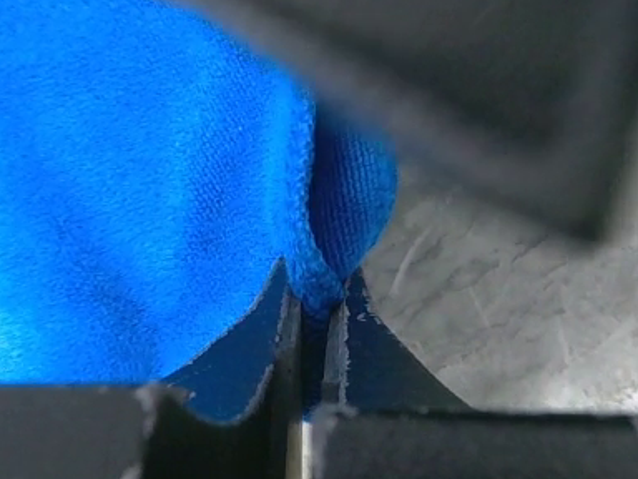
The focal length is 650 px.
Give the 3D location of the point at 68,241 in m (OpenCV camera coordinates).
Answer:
(-0.061, 0.000, 0.162)

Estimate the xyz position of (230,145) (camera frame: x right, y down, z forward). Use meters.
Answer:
(-0.020, -0.022, 0.151)

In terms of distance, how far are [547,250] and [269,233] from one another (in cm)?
6.9

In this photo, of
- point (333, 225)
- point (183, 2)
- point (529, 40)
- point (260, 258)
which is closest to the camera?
point (529, 40)

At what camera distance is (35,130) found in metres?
0.156

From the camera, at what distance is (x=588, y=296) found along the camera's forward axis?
163 mm

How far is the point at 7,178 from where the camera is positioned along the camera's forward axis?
16.0cm

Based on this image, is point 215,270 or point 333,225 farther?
point 215,270

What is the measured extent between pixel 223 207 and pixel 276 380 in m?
0.078

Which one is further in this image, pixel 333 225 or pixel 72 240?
pixel 72 240

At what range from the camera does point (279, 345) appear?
96 mm

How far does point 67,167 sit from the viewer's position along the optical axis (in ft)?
0.516

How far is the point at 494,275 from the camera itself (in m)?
0.165

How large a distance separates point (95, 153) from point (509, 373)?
0.118 meters

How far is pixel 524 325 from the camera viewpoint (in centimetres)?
16.7

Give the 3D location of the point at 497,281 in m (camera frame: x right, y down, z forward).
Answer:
(0.046, 0.011, 0.165)

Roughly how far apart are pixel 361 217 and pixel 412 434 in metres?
0.107

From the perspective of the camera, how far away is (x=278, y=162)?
0.142 m

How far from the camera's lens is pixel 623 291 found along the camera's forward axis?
0.530 ft

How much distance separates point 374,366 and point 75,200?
10.1 centimetres

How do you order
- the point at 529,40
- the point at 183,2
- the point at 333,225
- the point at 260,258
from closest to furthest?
the point at 529,40 → the point at 183,2 → the point at 333,225 → the point at 260,258

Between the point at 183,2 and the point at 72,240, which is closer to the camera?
the point at 183,2
